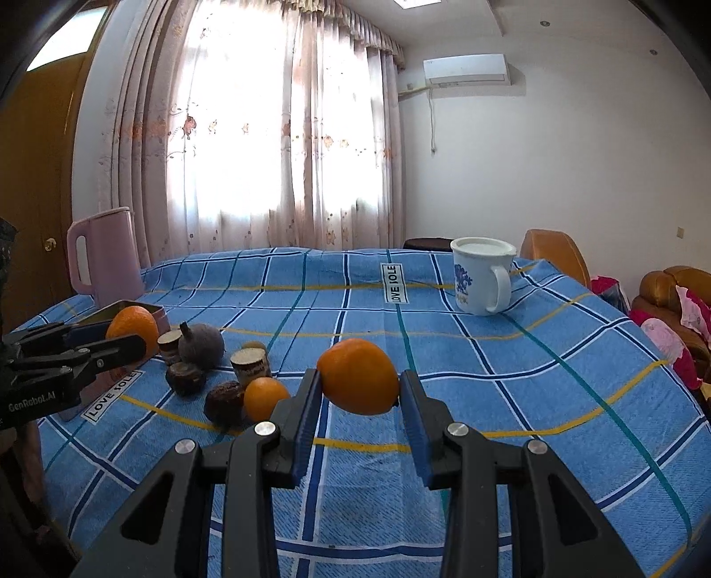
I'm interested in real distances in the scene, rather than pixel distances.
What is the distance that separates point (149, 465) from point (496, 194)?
101.47 inches

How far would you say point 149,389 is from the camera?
202 millimetres

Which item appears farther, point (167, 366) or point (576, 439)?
point (167, 366)

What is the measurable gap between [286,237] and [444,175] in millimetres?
1637

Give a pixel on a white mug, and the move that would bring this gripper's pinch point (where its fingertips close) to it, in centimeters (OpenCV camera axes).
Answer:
[482,276], offset (16.4, -7.6, 20.6)

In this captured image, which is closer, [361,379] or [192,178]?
[361,379]

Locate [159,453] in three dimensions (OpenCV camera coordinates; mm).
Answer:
(-142, 105, 134)

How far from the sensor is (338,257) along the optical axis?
1.576ft

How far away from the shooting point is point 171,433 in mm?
157

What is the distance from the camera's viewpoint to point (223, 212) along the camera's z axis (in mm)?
1229

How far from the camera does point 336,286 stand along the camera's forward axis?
45.8 cm

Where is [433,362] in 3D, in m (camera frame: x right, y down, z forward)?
(0.073, 0.055, 0.255)

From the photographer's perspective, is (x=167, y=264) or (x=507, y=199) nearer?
(x=167, y=264)

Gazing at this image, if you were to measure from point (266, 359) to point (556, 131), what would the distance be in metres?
2.651

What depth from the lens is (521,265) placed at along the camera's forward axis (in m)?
0.420

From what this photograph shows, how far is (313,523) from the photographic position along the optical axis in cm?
10.9

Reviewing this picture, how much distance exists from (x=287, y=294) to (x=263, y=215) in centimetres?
115.0

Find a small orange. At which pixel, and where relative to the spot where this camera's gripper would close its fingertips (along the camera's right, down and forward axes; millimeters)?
[265, 398], offset (-66, 28, 46)

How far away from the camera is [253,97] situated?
108.2cm

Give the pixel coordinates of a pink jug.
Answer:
(107, 258)

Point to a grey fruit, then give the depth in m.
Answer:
[202,345], 0.231 m
